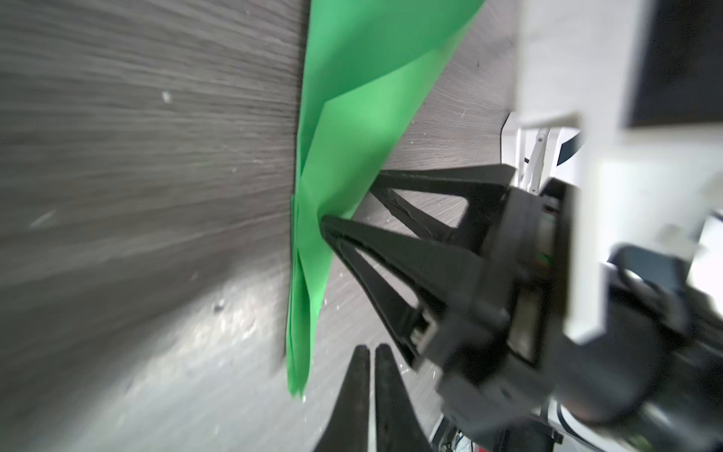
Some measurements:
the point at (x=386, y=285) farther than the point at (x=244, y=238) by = 2.5 cm
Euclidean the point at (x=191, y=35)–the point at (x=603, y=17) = 10.7 cm
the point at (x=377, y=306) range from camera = 12.4 cm
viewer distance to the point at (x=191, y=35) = 8.0 cm
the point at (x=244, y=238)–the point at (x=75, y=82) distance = 6.1 cm
